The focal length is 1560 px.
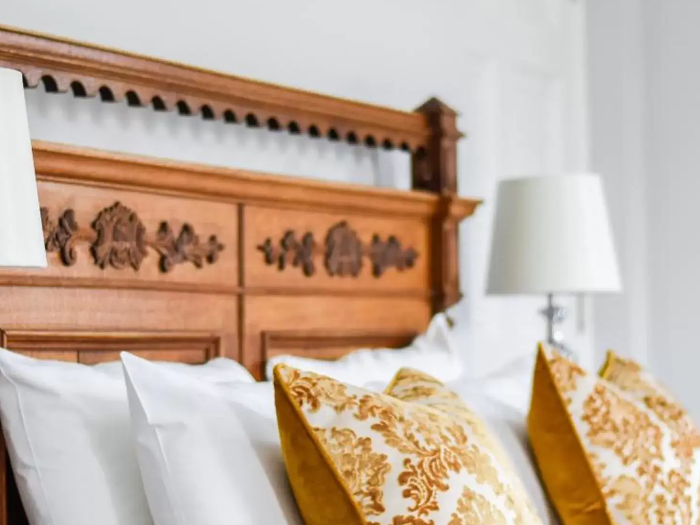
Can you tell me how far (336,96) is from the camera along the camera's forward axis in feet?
10.9

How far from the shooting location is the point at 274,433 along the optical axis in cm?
232

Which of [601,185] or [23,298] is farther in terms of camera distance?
[601,185]

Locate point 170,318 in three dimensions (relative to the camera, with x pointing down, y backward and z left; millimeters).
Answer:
(99, -2724, 315)

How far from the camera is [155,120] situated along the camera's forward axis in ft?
9.34

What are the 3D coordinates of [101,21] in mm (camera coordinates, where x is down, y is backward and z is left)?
(-428, -2753, 441)

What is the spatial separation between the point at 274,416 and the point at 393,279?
3.33ft

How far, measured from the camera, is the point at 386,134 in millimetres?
3383

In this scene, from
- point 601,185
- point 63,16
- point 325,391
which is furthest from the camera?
point 601,185

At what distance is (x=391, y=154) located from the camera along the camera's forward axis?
357cm

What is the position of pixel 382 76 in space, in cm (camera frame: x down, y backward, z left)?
(-43, -358, -8)

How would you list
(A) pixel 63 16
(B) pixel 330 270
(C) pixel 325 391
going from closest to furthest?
(C) pixel 325 391, (A) pixel 63 16, (B) pixel 330 270

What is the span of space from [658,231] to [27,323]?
2.79m

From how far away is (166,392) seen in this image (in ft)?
7.32

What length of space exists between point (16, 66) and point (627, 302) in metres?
2.69

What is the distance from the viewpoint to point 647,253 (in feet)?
15.8

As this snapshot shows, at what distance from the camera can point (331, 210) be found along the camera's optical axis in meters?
3.17

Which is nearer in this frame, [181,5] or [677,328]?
[181,5]

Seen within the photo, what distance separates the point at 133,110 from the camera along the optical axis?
2.79 meters

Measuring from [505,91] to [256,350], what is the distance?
1.62 metres

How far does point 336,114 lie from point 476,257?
0.89 meters

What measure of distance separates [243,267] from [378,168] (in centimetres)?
70
